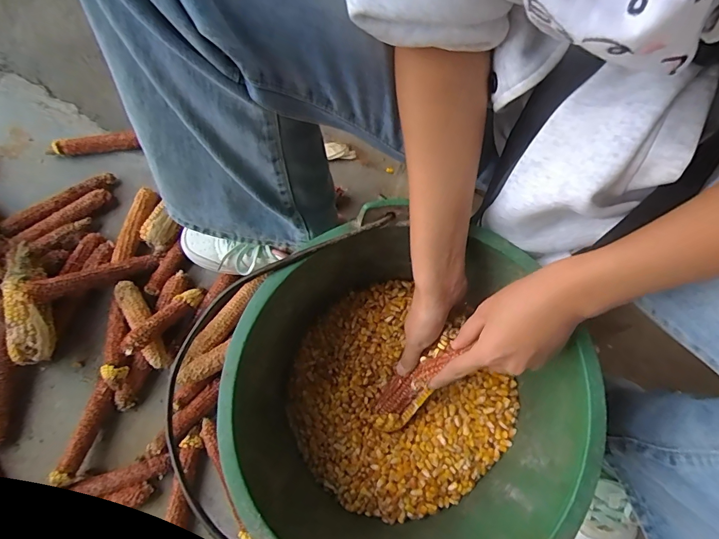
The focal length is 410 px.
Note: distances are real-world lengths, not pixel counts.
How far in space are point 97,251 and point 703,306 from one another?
71.8 cm

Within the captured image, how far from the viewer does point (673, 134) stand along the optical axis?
9.75 inches

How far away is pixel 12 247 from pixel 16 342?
0.523 ft

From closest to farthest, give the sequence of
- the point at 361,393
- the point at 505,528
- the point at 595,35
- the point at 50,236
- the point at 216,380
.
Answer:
1. the point at 595,35
2. the point at 505,528
3. the point at 361,393
4. the point at 216,380
5. the point at 50,236

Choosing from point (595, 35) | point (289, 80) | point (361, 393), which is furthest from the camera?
point (361, 393)

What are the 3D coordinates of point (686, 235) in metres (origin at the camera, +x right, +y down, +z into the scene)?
(0.198, -0.020, 0.244)

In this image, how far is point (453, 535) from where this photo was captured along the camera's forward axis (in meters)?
0.370

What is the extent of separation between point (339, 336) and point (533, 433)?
0.748 feet

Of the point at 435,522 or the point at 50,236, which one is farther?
the point at 50,236

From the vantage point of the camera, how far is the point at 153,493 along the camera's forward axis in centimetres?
51.9

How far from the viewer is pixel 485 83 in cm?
30.2

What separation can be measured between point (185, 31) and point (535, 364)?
339 mm

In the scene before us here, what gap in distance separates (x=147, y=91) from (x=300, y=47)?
154 millimetres

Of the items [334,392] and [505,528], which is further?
[334,392]

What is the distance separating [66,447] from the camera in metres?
0.531

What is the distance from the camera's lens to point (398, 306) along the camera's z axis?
1.556 ft

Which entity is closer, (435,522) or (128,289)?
(435,522)

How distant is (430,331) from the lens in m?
0.374

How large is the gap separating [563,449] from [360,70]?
13.71 inches

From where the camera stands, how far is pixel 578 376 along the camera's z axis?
0.339 m

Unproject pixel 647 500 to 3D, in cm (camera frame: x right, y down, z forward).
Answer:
(27.2, 21.8, 38.1)

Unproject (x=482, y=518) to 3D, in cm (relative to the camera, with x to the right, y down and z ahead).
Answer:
(11.3, 22.8, 37.0)

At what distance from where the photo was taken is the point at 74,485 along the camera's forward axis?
51.6 cm
